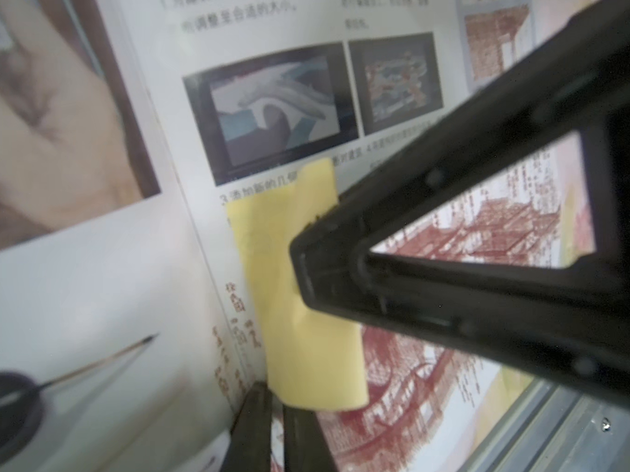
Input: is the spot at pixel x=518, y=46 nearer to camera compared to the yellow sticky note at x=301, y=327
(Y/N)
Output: N.
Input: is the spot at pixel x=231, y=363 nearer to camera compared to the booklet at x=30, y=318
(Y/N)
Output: N.
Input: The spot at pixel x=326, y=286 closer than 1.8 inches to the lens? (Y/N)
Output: N.
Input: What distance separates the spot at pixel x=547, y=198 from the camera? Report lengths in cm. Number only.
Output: 18.3
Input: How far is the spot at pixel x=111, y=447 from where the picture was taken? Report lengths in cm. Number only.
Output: 7.3
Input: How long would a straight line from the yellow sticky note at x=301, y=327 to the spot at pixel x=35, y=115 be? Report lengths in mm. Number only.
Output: 79
